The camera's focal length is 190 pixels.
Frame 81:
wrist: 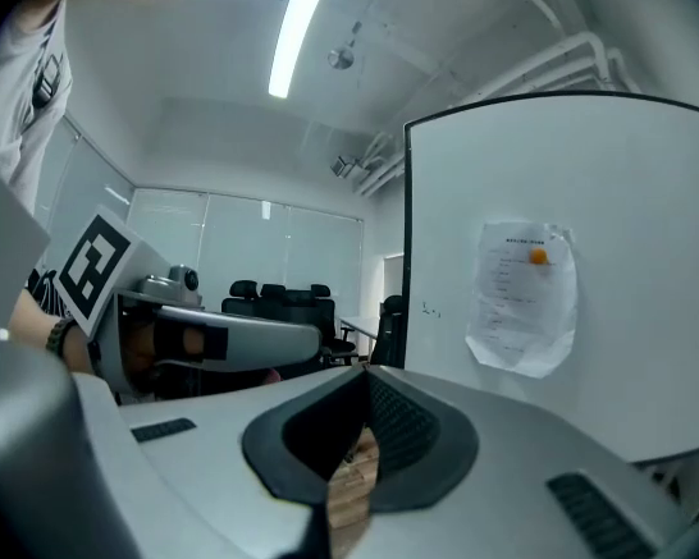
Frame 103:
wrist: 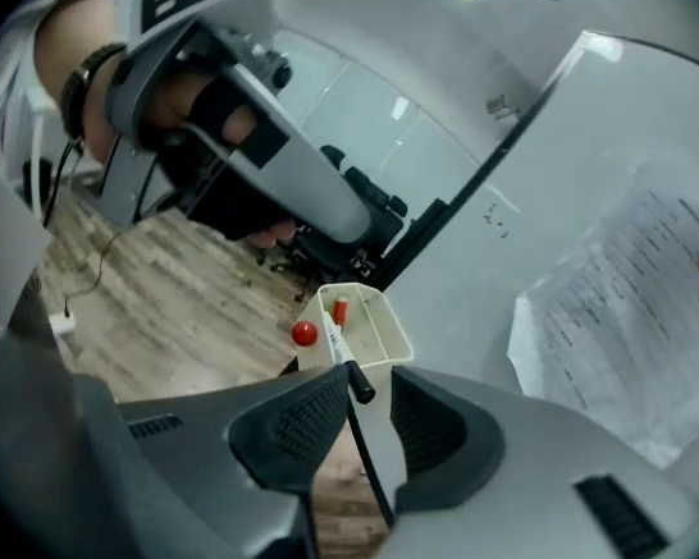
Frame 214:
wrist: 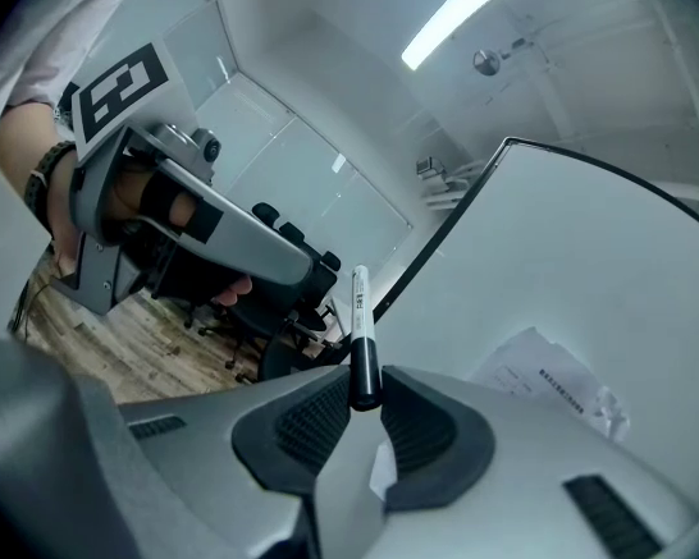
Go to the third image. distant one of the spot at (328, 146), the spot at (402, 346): The spot at (328, 146).
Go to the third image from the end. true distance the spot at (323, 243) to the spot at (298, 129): 6.4 feet.
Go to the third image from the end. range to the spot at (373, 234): 10.6 feet.
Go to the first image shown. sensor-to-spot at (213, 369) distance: 0.3 feet.
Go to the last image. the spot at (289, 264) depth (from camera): 0.4 feet.
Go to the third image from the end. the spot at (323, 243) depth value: 9.5 feet.
